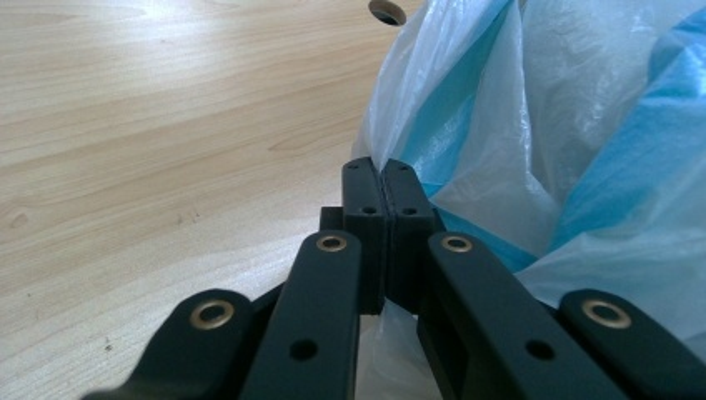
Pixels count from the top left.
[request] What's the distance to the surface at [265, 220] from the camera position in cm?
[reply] Relative to the camera, the surface at [265, 220] sits at a depth of 25.0 cm.
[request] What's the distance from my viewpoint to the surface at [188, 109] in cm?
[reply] The camera sees the surface at [188, 109] at a depth of 27.5 cm.
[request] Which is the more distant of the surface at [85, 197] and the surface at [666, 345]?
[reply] Of the surface at [85, 197] and the surface at [666, 345], the camera is farther from the surface at [85, 197].
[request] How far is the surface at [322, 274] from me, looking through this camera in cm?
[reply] The distance between the lens and the surface at [322, 274] is 6.8 cm.
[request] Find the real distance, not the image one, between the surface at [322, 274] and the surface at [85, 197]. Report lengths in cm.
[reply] The vector from the surface at [322, 274] to the surface at [85, 197] has a length of 22.1 cm.
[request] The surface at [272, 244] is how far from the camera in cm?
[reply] The surface at [272, 244] sits 24.4 cm from the camera.
